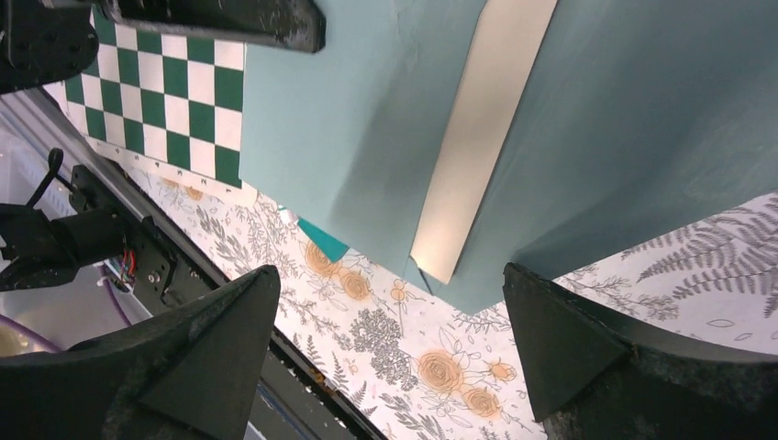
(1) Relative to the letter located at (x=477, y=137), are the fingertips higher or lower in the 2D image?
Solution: In the 2D image, the fingertips appear lower than the letter located at (x=477, y=137).
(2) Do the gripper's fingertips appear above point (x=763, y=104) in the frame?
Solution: No.
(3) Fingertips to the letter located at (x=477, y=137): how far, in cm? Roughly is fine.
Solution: Looks like 6 cm.
